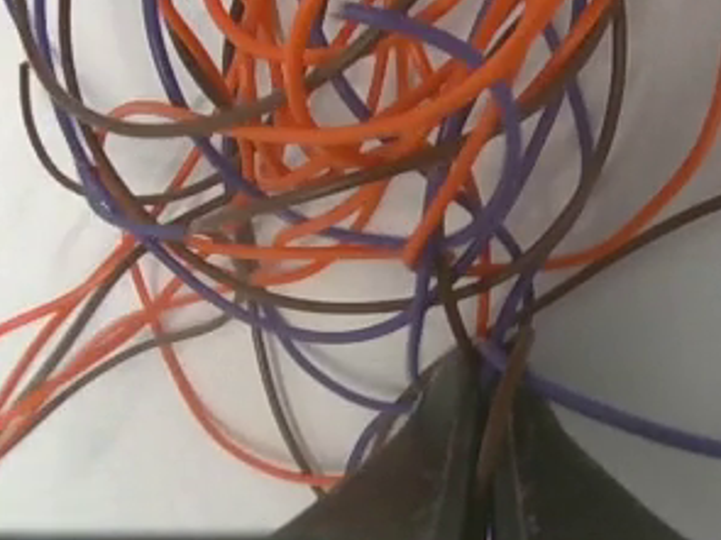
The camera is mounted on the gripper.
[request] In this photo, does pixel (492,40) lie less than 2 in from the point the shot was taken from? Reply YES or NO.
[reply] NO
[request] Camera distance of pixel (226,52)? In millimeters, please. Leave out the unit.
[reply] 185
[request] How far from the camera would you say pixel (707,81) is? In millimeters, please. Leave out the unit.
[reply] 147
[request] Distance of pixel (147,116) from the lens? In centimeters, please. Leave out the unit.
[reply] 21.5
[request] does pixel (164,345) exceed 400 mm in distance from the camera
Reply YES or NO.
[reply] NO
